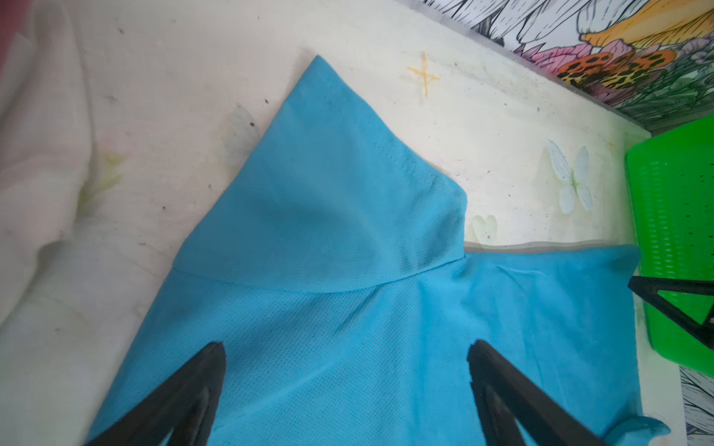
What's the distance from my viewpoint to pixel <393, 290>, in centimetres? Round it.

17 centimetres

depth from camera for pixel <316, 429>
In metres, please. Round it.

0.14 metres

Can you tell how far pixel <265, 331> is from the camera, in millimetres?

132 millimetres

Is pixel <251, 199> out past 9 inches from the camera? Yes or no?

no

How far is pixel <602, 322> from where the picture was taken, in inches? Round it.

12 inches

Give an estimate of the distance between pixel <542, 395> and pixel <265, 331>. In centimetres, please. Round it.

12 centimetres

